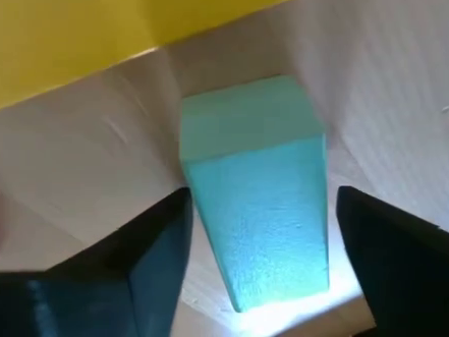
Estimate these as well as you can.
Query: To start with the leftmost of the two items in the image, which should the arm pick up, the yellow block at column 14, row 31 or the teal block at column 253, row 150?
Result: the yellow block
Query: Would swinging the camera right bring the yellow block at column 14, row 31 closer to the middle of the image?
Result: no
